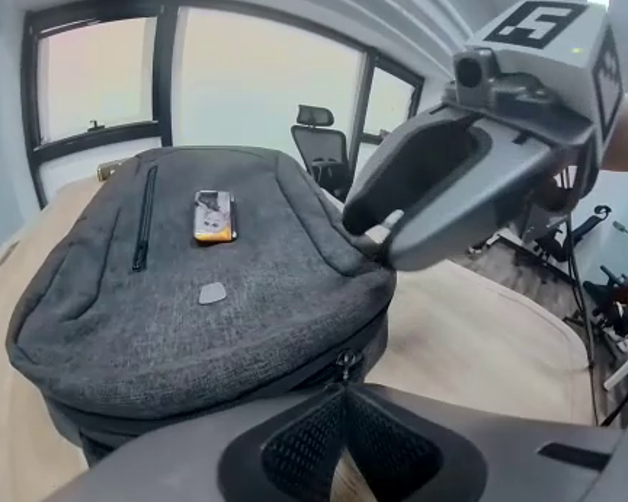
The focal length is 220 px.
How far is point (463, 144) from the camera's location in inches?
4.55

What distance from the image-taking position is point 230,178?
0.948ft

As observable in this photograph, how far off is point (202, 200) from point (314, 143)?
158.1cm

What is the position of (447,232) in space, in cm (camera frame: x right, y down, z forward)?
(5.5, -0.9, 8.2)

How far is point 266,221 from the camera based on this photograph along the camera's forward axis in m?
0.250

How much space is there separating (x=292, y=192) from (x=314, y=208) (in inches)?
2.02

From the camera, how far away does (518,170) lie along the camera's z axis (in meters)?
0.066

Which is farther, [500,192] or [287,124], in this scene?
[287,124]

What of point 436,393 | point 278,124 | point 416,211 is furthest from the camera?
point 278,124

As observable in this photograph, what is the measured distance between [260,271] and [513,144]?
7.09 inches

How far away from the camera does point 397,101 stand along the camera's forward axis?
2.079 metres

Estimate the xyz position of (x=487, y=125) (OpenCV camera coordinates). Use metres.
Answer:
(0.091, -0.071, 0.091)

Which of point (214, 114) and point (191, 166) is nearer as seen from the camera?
point (191, 166)

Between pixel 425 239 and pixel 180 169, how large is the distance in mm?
305

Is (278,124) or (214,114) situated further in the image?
(278,124)

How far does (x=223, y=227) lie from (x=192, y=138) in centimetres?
152.9

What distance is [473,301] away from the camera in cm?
21.9

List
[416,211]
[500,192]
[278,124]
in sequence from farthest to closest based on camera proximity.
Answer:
[278,124] → [416,211] → [500,192]

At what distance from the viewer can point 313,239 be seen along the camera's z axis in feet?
0.747

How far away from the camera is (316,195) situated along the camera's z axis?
0.971 ft

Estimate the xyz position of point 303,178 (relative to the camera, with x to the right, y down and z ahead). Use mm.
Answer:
(-18, -112, 334)

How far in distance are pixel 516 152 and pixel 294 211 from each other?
0.771ft

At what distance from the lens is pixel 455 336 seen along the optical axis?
0.171 meters
